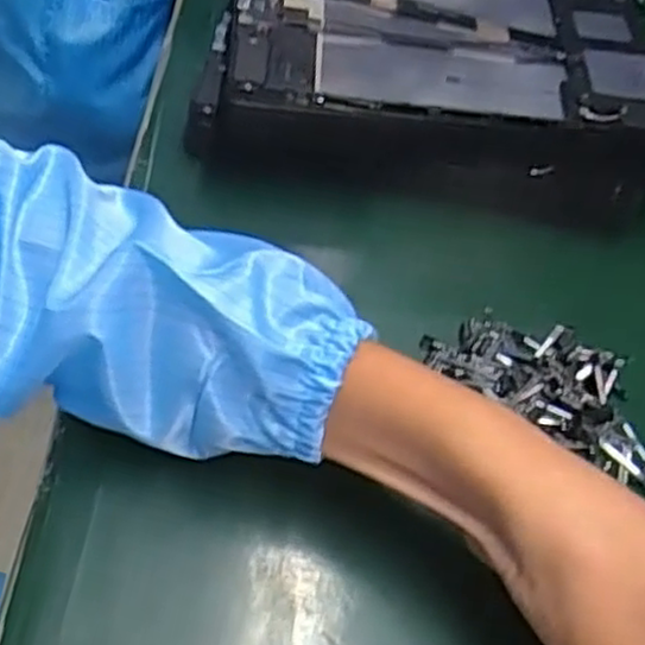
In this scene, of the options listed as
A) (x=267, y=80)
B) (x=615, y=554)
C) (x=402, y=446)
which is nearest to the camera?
(x=615, y=554)

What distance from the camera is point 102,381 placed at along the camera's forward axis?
316 mm

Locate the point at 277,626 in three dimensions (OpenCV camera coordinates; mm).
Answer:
(-17, 113, 319)

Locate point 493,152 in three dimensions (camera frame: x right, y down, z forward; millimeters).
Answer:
(89, -89, 455)

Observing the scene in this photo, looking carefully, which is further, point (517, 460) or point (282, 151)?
point (282, 151)

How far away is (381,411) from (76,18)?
0.556 metres

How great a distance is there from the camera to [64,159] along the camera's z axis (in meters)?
0.348

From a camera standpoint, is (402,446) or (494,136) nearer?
(402,446)

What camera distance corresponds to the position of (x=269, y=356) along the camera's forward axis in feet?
0.977

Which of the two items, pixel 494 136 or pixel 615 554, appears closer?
pixel 615 554

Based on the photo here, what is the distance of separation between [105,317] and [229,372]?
5.0 cm

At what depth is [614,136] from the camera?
0.450 m

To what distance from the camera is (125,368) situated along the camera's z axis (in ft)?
1.018

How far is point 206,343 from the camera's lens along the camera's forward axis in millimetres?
309

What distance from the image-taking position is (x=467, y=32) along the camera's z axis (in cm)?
48.6

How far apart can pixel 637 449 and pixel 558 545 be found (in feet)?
0.454

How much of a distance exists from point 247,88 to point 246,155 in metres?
0.046

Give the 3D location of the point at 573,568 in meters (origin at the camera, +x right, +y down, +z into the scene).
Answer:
(0.076, 0.075, 0.271)

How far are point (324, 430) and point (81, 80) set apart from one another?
0.541 meters

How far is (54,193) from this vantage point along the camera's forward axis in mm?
335

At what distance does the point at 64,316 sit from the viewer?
0.976 feet

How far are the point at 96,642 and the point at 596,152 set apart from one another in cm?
33.7

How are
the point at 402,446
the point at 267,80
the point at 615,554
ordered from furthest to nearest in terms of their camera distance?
the point at 267,80 > the point at 402,446 > the point at 615,554
